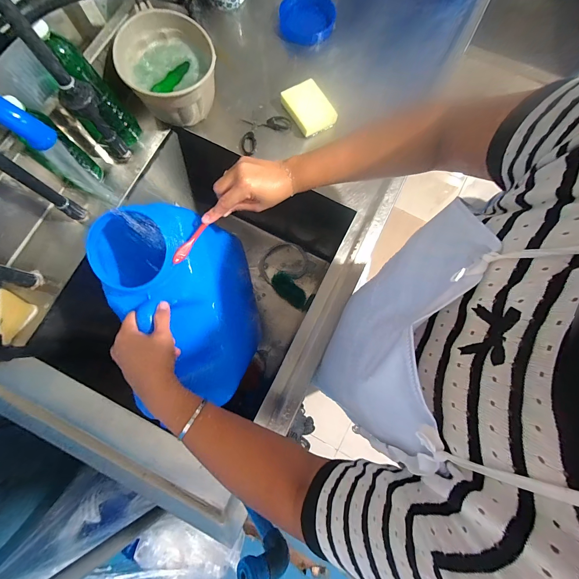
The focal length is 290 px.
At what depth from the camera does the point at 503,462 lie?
0.554ft

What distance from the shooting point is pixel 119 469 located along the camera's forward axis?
47.8 cm

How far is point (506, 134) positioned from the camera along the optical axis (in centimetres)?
26.6

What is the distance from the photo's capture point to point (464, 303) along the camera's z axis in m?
0.23

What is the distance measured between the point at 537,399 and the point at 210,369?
1.251 ft

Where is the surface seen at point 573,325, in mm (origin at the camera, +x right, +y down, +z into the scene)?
(164, 21, 166)

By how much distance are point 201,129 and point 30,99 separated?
0.28 metres

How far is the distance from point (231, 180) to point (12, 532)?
692mm

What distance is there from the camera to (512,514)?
6.17 inches

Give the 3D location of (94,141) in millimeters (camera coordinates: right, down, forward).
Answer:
(-403, -304, 593)

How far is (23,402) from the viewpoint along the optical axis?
0.50 m

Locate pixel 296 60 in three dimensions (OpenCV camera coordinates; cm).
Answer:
(1.7, -53.2, 66.7)

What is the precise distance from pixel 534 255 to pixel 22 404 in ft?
2.39

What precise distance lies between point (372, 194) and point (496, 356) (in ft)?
1.49

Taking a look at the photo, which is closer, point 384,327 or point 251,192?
point 384,327

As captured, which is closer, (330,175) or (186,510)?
(330,175)

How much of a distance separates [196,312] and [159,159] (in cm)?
38.5

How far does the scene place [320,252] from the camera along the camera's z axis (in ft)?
2.98

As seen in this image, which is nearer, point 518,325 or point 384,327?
point 518,325

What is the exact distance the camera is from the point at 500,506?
0.16 m

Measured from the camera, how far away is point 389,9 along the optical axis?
672 mm

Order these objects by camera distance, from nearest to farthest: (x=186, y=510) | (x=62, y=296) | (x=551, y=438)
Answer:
1. (x=551, y=438)
2. (x=186, y=510)
3. (x=62, y=296)

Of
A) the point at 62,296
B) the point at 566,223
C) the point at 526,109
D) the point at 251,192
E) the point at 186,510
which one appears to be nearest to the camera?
the point at 566,223
